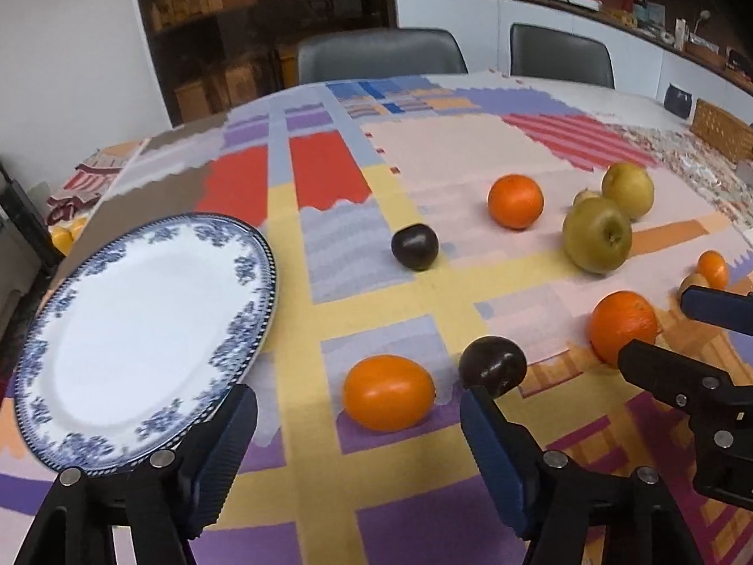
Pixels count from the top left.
Within the frame, could more equal-width items be lined up side by side to the right of the blue-rimmed white plate at [147, 334] than to its left?
Yes
A card covers exactly one half of the image, left or right. Which half must it be if the part of the blue-rimmed white plate at [147, 334] is hidden?
Left
